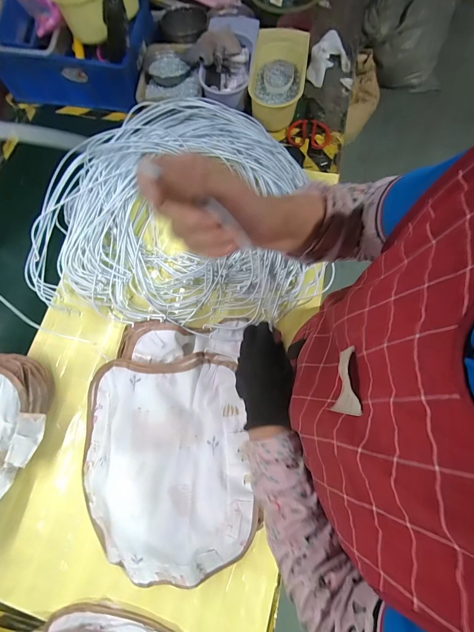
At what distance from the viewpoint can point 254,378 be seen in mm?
366

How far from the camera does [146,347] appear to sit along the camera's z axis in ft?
1.917

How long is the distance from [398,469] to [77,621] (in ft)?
2.125

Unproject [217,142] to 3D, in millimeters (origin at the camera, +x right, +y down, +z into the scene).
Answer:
(-49, -414, 702)

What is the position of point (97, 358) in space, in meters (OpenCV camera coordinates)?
(-0.313, 0.096, 0.646)

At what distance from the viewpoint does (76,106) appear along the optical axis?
2.871 feet

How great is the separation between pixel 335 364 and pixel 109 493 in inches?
17.26

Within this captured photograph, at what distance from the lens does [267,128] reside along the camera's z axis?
81.9 cm

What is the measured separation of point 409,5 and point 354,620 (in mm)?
2407

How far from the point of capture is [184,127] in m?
0.715

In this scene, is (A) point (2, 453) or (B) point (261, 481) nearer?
(B) point (261, 481)

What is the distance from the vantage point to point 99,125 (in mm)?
886

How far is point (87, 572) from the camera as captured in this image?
0.530 m

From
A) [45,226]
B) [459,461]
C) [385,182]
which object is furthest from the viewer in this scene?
[45,226]

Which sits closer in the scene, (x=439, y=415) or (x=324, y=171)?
(x=439, y=415)

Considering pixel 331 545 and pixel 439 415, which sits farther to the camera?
pixel 331 545

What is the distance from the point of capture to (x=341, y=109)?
84.2cm

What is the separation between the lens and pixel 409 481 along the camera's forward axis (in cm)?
19.4

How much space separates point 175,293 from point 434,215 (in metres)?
0.527

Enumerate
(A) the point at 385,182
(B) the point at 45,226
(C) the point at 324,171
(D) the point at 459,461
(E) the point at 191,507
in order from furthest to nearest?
(C) the point at 324,171 > (B) the point at 45,226 > (E) the point at 191,507 > (A) the point at 385,182 > (D) the point at 459,461

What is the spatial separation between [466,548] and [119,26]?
1.053 metres

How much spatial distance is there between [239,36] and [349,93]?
1.167ft

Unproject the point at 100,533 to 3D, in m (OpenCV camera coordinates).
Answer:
(-0.254, 0.401, 0.535)
